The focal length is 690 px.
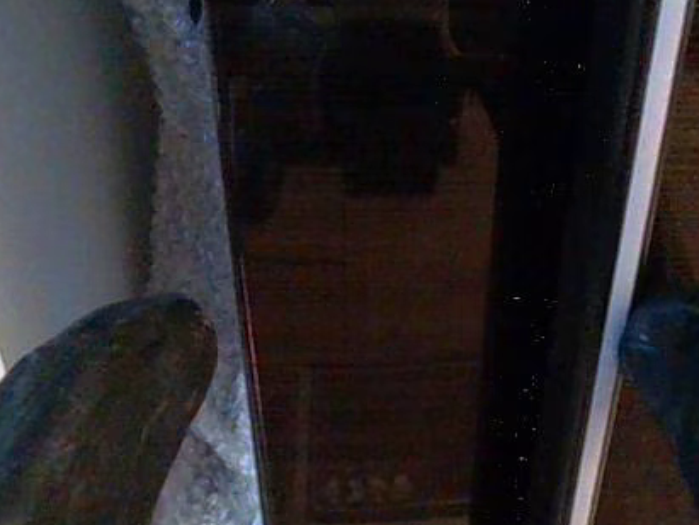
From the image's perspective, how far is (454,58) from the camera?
0.338 feet

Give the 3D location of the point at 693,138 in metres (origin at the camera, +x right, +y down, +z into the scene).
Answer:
(0.052, -0.019, 0.101)

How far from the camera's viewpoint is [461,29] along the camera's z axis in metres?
0.101

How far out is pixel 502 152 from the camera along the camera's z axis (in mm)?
106

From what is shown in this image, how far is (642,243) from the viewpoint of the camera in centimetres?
10.0

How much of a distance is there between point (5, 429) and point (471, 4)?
80 millimetres

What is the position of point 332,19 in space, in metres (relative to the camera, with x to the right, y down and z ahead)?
(-0.002, -0.036, 0.101)

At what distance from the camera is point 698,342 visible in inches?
3.32

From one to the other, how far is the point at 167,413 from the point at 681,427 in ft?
0.214

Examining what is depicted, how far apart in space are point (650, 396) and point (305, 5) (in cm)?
7.5

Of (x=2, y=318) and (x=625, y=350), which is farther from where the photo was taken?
(x=2, y=318)

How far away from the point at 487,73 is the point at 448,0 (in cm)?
1.2

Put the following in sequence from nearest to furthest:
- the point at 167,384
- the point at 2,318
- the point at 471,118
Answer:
the point at 167,384, the point at 471,118, the point at 2,318

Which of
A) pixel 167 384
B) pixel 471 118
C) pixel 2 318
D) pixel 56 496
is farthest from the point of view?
pixel 2 318

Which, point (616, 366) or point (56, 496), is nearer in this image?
point (56, 496)

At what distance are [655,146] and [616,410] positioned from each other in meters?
0.044

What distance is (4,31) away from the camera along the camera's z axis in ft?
0.862

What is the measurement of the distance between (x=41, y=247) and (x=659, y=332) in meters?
0.261

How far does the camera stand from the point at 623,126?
94 mm

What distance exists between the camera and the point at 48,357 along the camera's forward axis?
0.249 feet

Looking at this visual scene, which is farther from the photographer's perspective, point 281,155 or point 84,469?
point 281,155

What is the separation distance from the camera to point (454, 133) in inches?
4.29

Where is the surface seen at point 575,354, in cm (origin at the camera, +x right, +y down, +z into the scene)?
(3.7, 1.5, 11.1)
